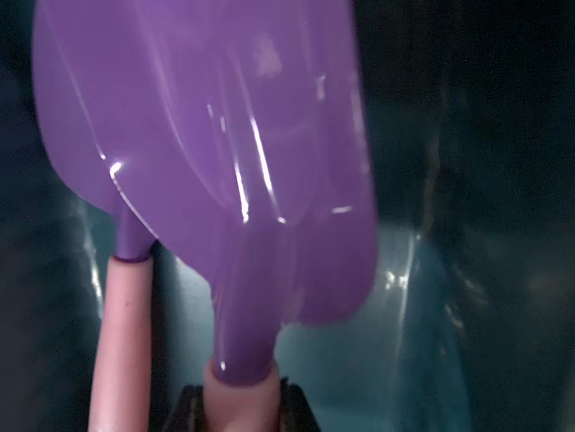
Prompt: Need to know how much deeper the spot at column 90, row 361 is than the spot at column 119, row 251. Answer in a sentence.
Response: Subtracting the depth of the spot at column 119, row 251 from that of the spot at column 90, row 361 gives 1.0 inches.

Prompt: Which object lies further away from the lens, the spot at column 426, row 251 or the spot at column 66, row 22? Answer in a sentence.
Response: Looking at the spot at column 426, row 251 and the spot at column 66, row 22, the one further back is the spot at column 426, row 251.

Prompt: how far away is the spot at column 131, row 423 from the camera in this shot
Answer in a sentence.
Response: The photo places the spot at column 131, row 423 at a depth of 5.6 inches.

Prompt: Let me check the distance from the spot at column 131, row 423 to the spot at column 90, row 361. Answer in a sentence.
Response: A straight line from the spot at column 131, row 423 to the spot at column 90, row 361 would be 1.3 inches long.

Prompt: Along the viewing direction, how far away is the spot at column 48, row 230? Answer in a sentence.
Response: Along the camera's viewing axis, the spot at column 48, row 230 is 5.1 inches out.

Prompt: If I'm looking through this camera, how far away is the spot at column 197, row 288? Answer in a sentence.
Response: In camera coordinates, the spot at column 197, row 288 has a depth of 5.8 inches.

